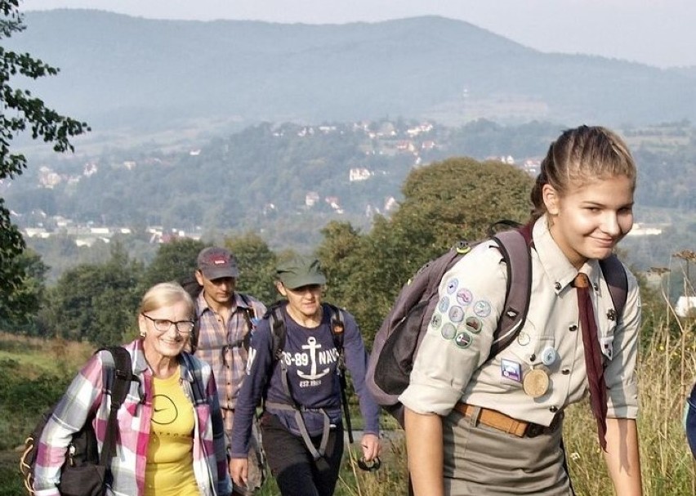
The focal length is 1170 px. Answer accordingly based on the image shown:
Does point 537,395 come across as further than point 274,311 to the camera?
No

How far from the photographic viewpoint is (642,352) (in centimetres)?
665

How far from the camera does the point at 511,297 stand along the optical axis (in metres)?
2.49

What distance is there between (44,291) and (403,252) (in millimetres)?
23420

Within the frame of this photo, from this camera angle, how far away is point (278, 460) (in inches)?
208

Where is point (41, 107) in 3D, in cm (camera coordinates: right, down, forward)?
(-283, -130, 1082)

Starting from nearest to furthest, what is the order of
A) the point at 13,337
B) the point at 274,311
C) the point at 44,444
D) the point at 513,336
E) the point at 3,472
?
the point at 513,336
the point at 44,444
the point at 274,311
the point at 3,472
the point at 13,337

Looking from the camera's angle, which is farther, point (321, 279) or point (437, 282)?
point (321, 279)

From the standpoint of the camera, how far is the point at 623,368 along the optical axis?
2.79 metres

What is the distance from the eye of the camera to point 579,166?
97.1 inches

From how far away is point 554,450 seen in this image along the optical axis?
2.71 metres

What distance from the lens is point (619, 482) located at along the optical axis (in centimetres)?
286

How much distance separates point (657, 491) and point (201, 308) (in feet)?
8.33

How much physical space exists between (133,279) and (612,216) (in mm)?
72574

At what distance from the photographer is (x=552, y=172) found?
2537 mm

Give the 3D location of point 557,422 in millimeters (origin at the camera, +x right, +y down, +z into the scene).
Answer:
(476, 397, 2662)

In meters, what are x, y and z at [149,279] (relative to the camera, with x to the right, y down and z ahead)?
(-12.26, 1.97, 72.50)

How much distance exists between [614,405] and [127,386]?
165cm

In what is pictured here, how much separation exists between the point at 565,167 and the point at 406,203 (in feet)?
187

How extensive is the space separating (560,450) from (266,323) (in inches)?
109

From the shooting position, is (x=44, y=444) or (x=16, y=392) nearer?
(x=44, y=444)

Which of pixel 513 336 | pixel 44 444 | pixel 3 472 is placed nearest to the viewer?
pixel 513 336

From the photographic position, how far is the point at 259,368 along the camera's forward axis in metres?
5.28
